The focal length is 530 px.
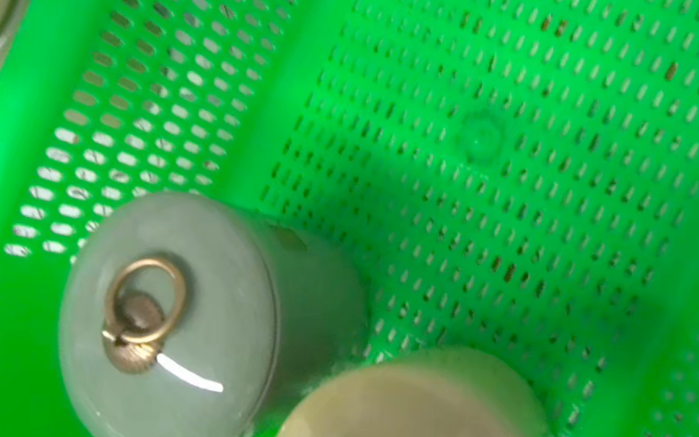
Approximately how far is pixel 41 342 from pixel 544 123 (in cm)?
21.4

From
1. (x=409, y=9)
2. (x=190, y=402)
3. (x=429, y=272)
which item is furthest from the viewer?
(x=409, y=9)

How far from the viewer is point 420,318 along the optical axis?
0.226m

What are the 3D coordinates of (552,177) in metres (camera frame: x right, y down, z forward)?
(0.085, -0.016, 0.213)

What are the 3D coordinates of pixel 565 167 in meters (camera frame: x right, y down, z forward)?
(0.091, -0.019, 0.214)

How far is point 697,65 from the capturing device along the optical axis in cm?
19.8

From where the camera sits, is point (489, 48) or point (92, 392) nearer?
point (92, 392)

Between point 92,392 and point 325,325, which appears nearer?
point 92,392

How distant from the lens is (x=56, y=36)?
19.5 cm

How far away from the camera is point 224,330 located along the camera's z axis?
15.5 cm

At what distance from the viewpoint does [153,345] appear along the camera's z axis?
154 millimetres

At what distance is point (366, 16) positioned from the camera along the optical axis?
0.840ft

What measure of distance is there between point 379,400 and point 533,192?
12.4 centimetres

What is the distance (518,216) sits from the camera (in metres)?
0.216

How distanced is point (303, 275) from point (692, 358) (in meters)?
0.136

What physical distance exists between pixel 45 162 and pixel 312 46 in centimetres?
12.3

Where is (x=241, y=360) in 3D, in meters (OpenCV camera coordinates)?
(-0.030, 0.038, 0.153)

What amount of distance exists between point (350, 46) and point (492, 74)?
0.070 m

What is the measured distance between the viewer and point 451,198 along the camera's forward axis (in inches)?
8.96

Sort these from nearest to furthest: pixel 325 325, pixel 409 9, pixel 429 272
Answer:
pixel 325 325, pixel 429 272, pixel 409 9

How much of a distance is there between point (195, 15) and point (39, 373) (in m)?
0.142

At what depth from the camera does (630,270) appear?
7.78 inches

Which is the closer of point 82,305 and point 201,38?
point 82,305
